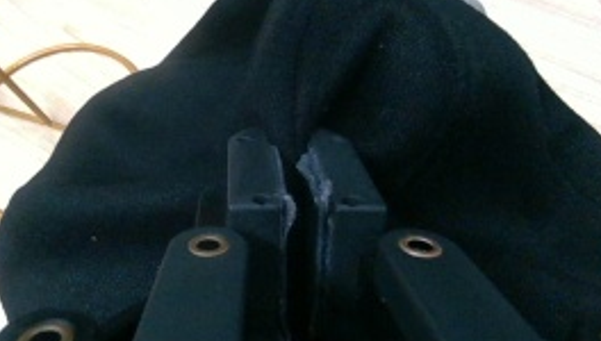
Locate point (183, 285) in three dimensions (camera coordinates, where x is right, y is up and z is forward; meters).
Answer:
(-0.015, -0.015, 0.063)

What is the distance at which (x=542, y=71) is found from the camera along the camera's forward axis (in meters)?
0.377

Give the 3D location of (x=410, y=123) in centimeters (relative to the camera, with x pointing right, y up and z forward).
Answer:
(2.3, 1.0, 10.9)

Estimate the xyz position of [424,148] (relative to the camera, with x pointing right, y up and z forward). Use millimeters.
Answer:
(26, 5, 111)

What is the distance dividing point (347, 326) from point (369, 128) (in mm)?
44

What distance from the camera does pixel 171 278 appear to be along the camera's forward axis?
0.064 metres

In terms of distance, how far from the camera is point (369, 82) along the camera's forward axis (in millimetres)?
118

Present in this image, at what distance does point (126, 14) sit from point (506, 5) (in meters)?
0.314

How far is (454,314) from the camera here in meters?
0.062

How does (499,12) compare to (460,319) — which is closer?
(460,319)

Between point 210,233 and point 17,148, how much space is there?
14.11 inches

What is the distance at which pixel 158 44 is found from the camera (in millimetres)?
403

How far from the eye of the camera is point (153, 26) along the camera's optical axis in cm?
41.2

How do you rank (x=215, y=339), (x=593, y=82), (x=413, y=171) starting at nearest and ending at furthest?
(x=215, y=339)
(x=413, y=171)
(x=593, y=82)

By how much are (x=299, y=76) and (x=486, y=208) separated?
0.183 feet

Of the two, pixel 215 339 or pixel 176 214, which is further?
pixel 176 214

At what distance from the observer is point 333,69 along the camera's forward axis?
0.114 m

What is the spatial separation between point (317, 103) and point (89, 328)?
0.070 m

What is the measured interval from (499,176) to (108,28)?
0.381 m

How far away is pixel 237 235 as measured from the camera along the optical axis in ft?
0.245

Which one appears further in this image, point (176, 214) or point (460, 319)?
point (176, 214)

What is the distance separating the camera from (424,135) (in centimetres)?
10.9

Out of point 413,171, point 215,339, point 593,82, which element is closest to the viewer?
point 215,339
